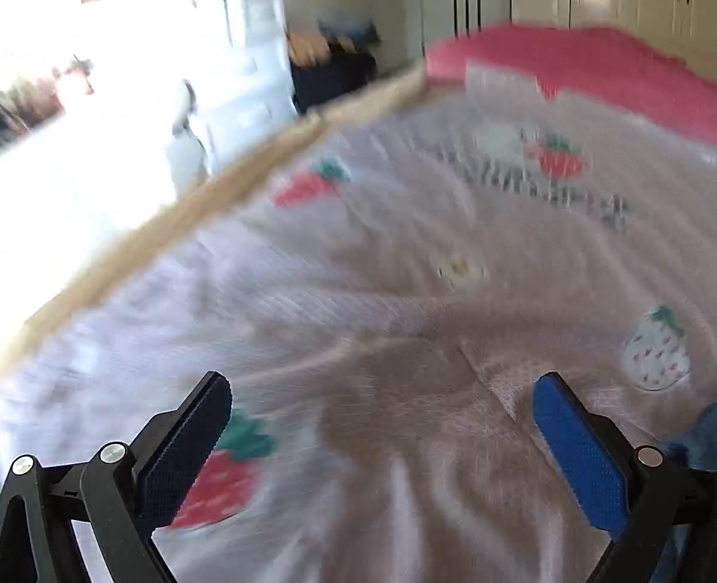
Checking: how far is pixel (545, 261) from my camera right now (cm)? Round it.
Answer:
about 24 cm
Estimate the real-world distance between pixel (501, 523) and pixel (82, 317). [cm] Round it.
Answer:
about 31 cm
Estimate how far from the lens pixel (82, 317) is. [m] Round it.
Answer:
about 0.23 m
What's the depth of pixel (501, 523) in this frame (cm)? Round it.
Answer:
about 13 cm
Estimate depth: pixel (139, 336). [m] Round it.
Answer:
about 0.21 m
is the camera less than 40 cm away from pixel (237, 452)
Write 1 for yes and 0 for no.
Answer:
1
